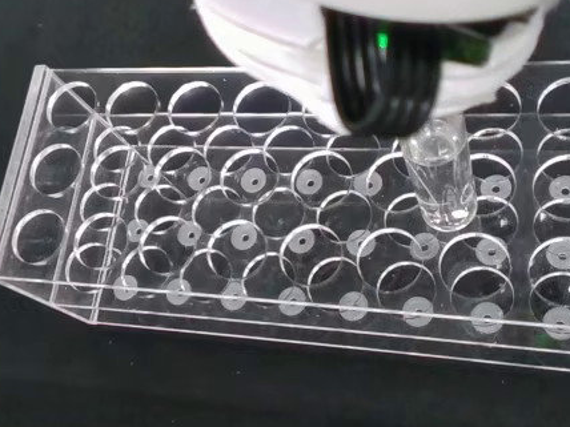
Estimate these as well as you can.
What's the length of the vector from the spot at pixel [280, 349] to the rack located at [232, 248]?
It comes to 4.4cm.
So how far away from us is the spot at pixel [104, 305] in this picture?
Maybe 32.4cm.
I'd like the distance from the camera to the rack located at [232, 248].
Somewhere near 31.6cm.
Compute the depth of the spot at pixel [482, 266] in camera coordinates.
That's 28.6cm.
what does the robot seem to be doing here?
Placing or picking up a glass tube
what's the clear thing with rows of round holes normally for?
Holding test tubes upright
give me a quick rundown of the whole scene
A clear plastic rack with rows of round holes sits on a dark surface. One clear glass tube stands in it toward the right, and the other visible holes look empty. A white gripper with black ribbed parts reaches in from the top, right above the tube.
